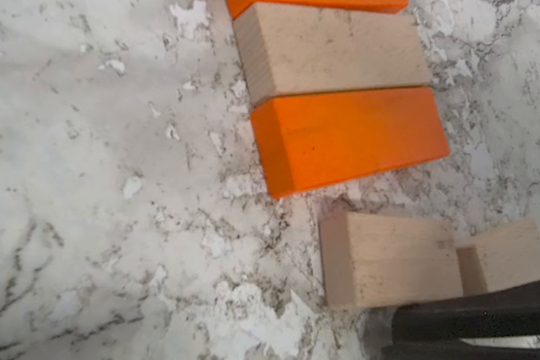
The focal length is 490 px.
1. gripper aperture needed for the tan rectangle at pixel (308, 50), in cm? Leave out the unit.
2.9
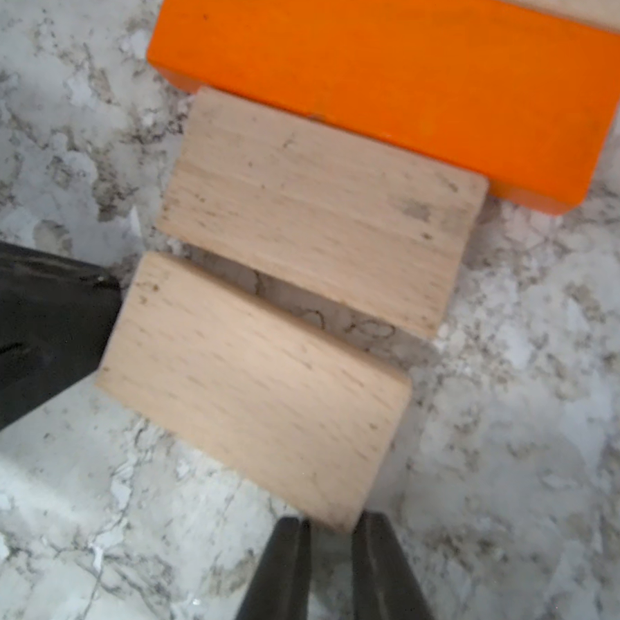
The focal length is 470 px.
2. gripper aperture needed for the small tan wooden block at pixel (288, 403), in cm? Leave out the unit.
3.0
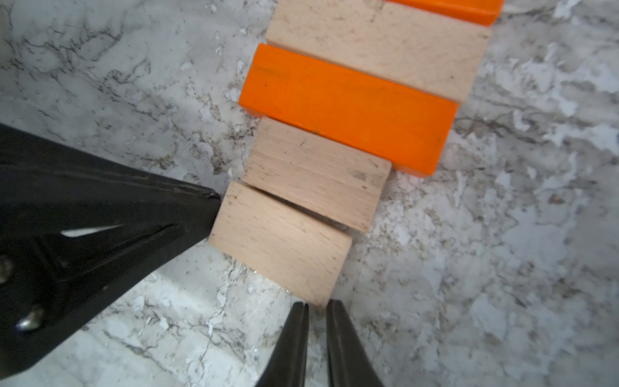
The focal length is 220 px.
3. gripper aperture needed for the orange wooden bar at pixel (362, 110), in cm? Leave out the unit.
2.8
